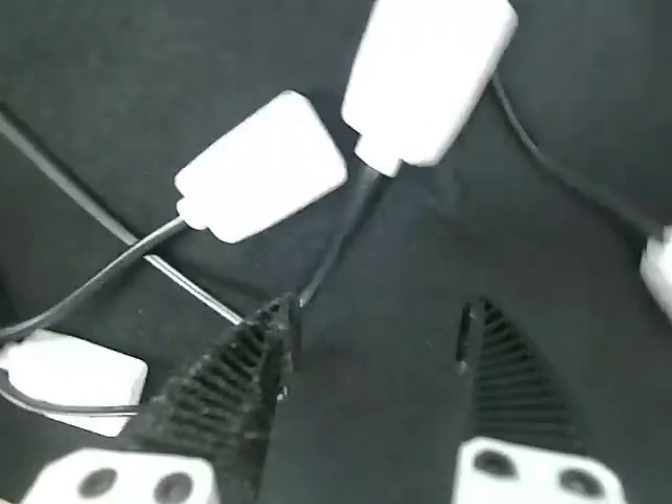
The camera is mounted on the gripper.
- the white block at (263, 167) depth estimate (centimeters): 15.4
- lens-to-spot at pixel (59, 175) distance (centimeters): 17.4
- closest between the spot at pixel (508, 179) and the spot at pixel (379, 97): spot at pixel (379, 97)
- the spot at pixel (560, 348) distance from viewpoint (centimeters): 20.4
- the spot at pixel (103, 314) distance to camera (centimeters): 19.8
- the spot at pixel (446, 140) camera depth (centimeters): 14.9
